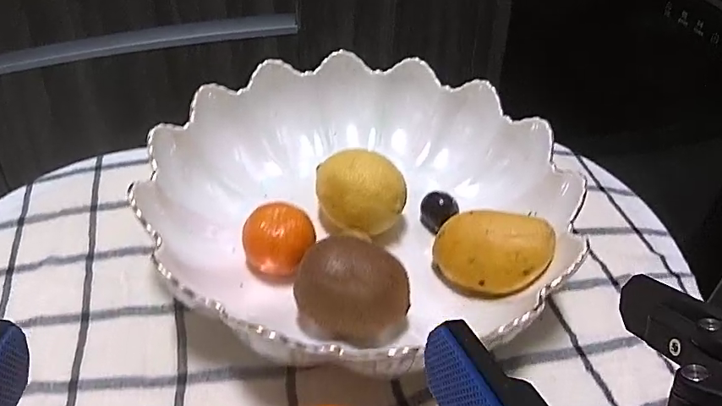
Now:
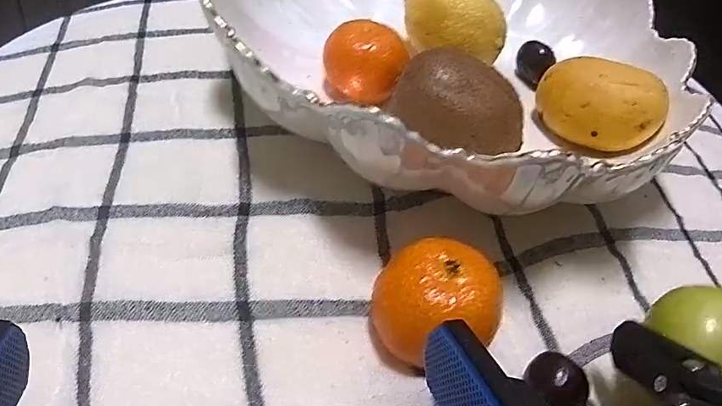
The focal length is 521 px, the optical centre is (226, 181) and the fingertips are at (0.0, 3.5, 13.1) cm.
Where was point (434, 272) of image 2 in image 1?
out of view
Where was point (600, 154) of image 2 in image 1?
[489, 297]
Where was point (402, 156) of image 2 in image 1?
[289, 353]
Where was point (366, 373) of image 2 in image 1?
out of view
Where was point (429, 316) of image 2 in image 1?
out of view
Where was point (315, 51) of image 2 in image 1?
[238, 228]
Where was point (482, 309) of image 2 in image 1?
out of view
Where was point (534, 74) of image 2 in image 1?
[436, 222]
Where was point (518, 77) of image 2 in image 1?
[423, 226]
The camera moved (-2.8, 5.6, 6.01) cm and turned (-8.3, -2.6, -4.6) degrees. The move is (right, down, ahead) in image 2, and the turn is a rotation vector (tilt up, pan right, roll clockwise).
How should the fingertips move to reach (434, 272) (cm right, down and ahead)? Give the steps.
Match in image 1: out of view, so can't triangulate
Depth ~ 16.1 cm
Right of the camera ~ 6.9 cm
Down from the camera ~ 3.0 cm
Offset = (right, down, depth) - fingertips = (6.9, 3.0, 16.1) - (0.0, 3.5, 13.1) = (6.9, -0.5, 3.0) cm
If I closed now, would that point be between the fingertips? no
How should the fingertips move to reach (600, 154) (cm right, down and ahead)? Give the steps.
Match in image 1: (489, 297)
Lens distortion: too large to triangulate
Depth ~ 22.3 cm
Right of the camera ~ 19.8 cm
Down from the camera ~ -1.4 cm
Offset = (right, down, depth) - fingertips = (19.8, -1.4, 22.3) - (0.0, 3.5, 13.1) = (19.8, -4.9, 9.2) cm
If I closed now, would that point be between the fingertips? no
